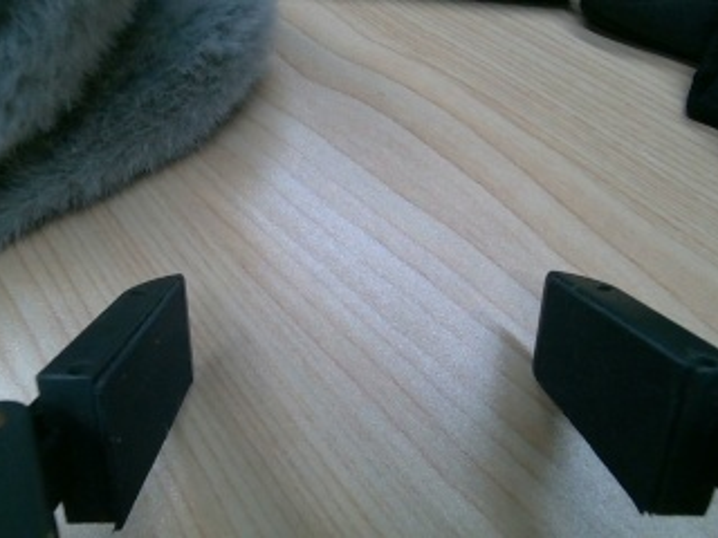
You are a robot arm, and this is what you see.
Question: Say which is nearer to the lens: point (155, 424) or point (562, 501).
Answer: Point (155, 424)

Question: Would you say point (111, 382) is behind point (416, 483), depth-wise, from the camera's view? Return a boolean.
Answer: False

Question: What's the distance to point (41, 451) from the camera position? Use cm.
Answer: 5.3 centimeters

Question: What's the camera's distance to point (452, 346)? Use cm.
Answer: 10.9 centimeters

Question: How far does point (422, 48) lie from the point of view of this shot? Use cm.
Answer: 15.8 centimeters

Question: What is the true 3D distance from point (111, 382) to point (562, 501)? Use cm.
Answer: 8.3 centimeters

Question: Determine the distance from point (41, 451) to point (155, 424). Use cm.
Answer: 1.9 centimeters

